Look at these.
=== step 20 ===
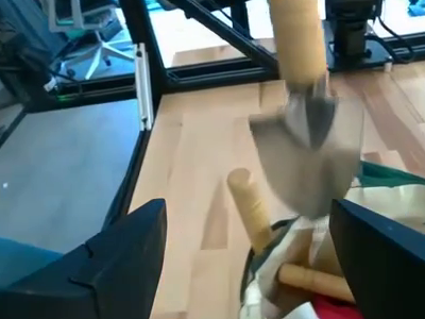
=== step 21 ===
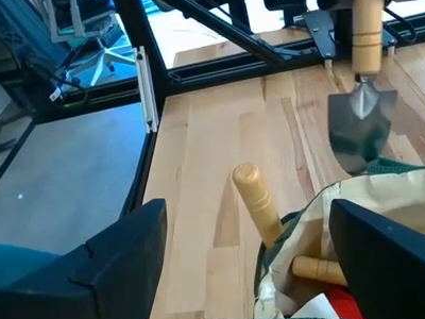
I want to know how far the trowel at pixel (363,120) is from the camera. 9.3 in
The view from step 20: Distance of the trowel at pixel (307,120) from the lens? 5.0 in
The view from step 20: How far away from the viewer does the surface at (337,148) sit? 5.5 in
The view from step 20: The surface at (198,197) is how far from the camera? 17.9 in
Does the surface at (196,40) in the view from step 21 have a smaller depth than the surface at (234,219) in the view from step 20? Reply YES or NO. NO
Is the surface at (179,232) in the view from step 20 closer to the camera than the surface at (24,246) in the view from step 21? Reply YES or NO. YES
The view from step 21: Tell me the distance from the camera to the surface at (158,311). 14.1 in
